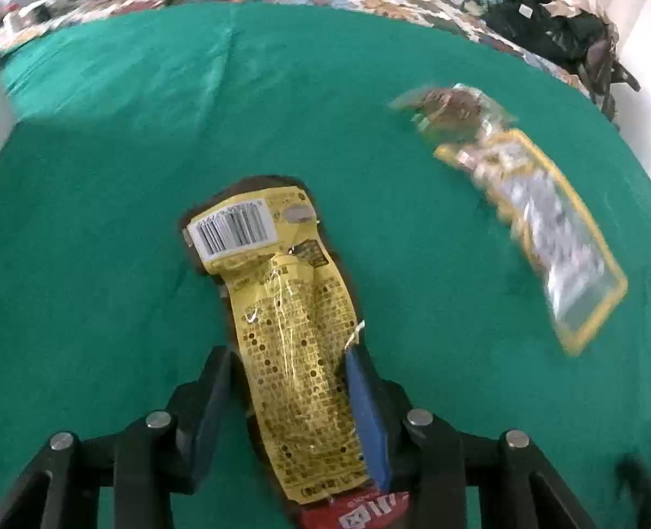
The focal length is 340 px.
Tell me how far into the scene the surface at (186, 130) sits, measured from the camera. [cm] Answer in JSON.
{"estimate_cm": 17.7}
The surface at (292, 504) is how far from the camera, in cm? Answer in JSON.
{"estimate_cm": 8.9}
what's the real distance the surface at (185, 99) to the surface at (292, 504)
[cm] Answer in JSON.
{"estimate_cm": 23.5}
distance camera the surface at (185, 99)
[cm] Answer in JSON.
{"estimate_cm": 19.3}
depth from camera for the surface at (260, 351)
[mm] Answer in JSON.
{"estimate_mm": 111}
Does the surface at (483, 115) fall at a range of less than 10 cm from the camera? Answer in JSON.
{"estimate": false}
